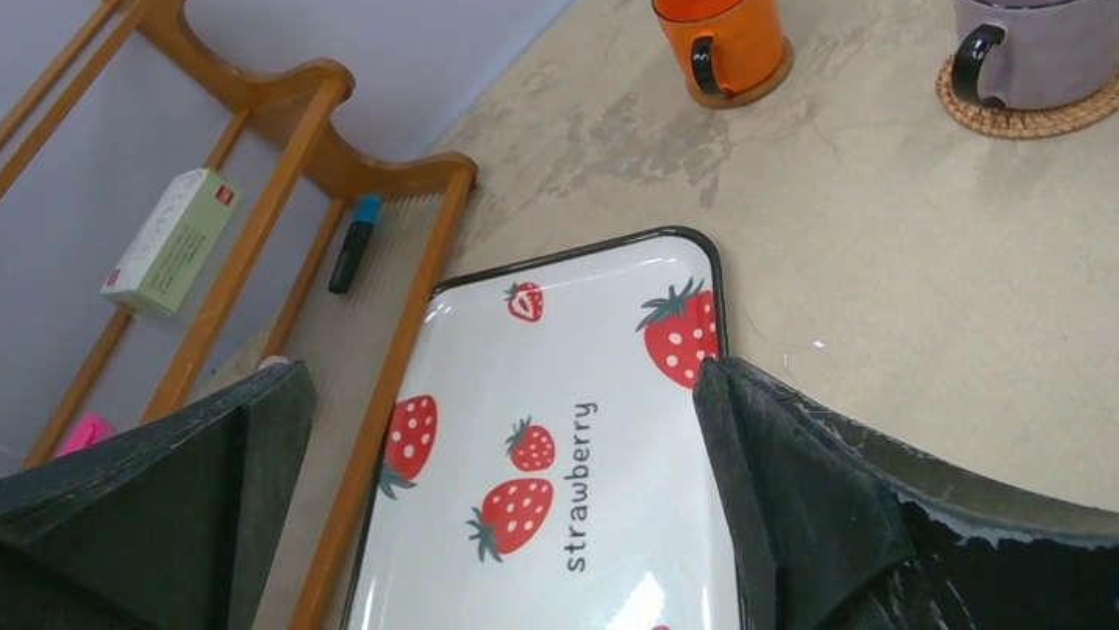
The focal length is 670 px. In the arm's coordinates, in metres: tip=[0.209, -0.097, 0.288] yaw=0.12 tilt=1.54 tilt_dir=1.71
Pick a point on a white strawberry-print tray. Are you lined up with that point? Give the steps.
White strawberry-print tray: at (549, 524)
Where the gripper would land if it went straight down: (784, 623)
Gap right in the picture ~ -0.131 m
Gap up in the picture ~ 0.069 m
Picture right, in the arm's axes = (cos(yaw), sin(yaw)) = (cos(0.12), sin(0.12)) = (0.993, 0.120)
Picture up, in the arm's axes = (-sin(yaw), cos(yaw)) = (-0.120, 0.993)
Move = gap right * picture right + gap up * picture up = -0.131 * (0.993, 0.120) + 0.069 * (-0.120, 0.993) = (-0.138, 0.053) m
Goal = tip + move = (0.209, -0.097) + (-0.138, 0.053) = (0.071, -0.044) m
Distance to move = sqrt((-0.138)**2 + 0.053**2) = 0.148 m
Lined up (within 0.02 m)? 0.148 >= 0.02, so no
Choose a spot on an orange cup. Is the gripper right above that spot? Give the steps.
Orange cup: at (733, 50)
Where the gripper would land if it went straight down: (784, 623)
Gap right in the picture ~ 0.061 m, ignoring height (the point only appears left of the landing spot because of the viewpoint)
Gap up in the picture ~ 0.368 m
Picture right, in the arm's axes = (cos(yaw), sin(yaw)) = (cos(0.12), sin(0.12)) = (0.993, 0.120)
Picture up, in the arm's axes = (-sin(yaw), cos(yaw)) = (-0.120, 0.993)
Move = gap right * picture right + gap up * picture up = 0.061 * (0.993, 0.120) + 0.368 * (-0.120, 0.993) = (0.016, 0.373) m
Goal = tip + move = (0.209, -0.097) + (0.016, 0.373) = (0.225, 0.276) m
Distance to move = sqrt(0.016**2 + 0.373**2) = 0.373 m
Lined up (within 0.02 m)? 0.373 >= 0.02, so no
